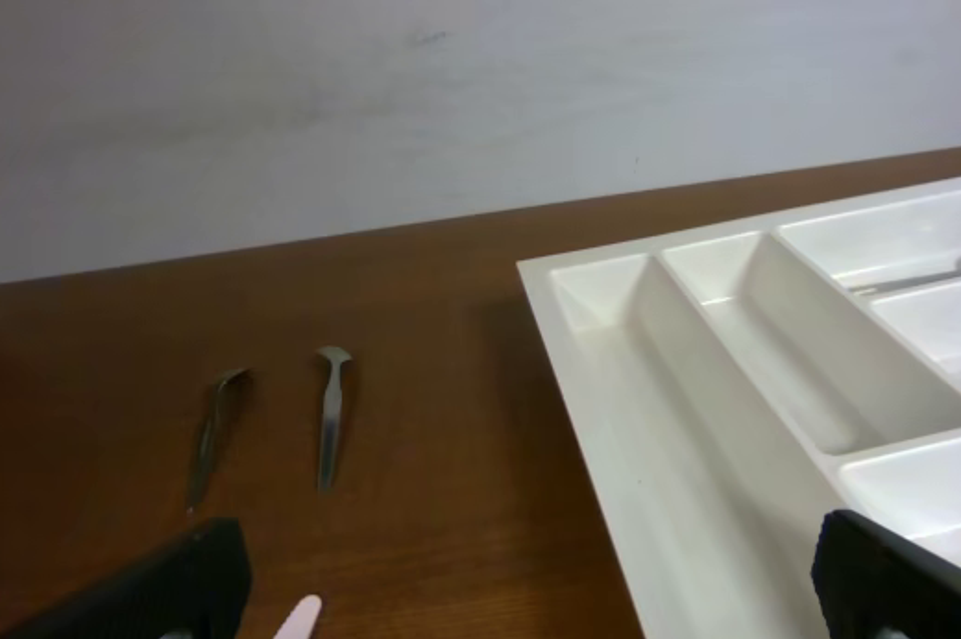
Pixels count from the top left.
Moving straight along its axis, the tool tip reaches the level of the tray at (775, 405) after 15.9 cm.
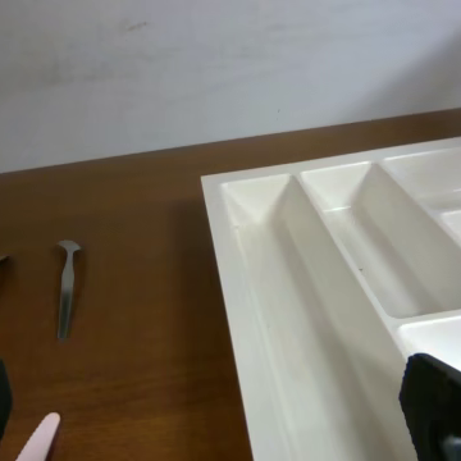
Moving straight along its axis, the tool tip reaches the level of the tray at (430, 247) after 22.5 cm.
